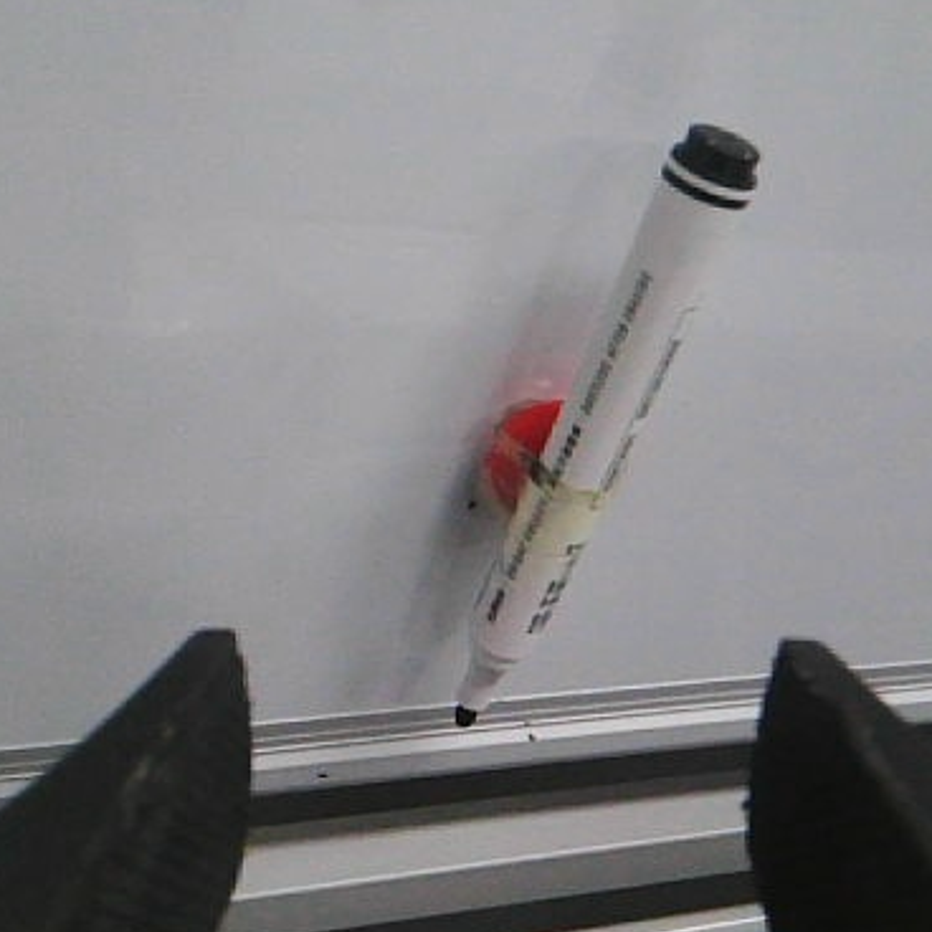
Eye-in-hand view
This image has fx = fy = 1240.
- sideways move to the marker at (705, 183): 3.3 cm to the right
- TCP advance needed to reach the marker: 10.1 cm
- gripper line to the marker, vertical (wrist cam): 2.9 cm up
